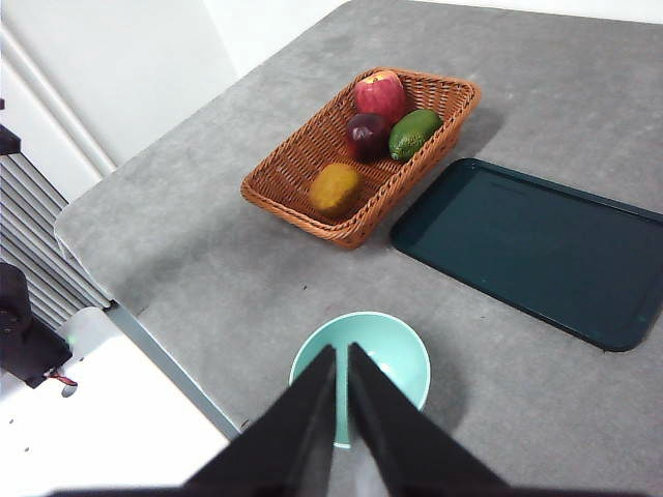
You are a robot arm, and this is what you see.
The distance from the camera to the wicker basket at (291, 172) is 62.8 cm.
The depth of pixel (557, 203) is 51.0 cm.
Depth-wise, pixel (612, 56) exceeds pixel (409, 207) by 8.7 cm.
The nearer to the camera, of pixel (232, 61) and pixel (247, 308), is pixel (247, 308).
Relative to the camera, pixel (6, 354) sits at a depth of 49.7 cm.
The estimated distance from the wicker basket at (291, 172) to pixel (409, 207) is 17.1 cm.
